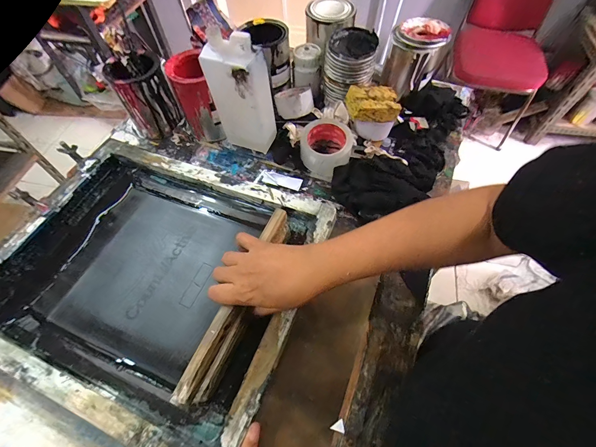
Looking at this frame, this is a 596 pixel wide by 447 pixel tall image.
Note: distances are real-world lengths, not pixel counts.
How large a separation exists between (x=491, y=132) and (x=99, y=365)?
7.284ft

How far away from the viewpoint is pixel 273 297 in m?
0.34

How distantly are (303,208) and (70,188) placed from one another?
0.46 metres

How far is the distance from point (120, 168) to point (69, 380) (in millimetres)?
406

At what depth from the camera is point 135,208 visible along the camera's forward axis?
22.36 inches

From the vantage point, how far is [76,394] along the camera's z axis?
0.38 m

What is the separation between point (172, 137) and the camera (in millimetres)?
669

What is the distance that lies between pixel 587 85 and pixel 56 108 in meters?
3.22

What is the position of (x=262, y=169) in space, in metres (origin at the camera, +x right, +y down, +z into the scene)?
(-0.074, -0.115, 0.615)

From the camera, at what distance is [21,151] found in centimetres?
119.7

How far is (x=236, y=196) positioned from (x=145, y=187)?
198mm

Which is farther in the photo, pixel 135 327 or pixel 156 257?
pixel 156 257

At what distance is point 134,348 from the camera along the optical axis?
43.1 centimetres

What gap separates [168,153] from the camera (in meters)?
0.65

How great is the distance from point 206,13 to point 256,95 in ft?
0.88

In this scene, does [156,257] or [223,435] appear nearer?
[223,435]

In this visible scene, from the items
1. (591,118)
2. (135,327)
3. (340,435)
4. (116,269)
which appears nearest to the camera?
(340,435)

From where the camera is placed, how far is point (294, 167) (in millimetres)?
602

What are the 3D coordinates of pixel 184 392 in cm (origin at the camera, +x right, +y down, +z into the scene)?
(-12.2, 18.2, 31.4)

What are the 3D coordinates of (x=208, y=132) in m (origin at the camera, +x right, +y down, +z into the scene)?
(-0.192, -0.196, 0.629)

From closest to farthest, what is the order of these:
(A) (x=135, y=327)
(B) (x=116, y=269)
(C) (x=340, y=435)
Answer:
(C) (x=340, y=435), (A) (x=135, y=327), (B) (x=116, y=269)

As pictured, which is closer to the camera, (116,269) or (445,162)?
(116,269)

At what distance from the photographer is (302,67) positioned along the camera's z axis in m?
0.64
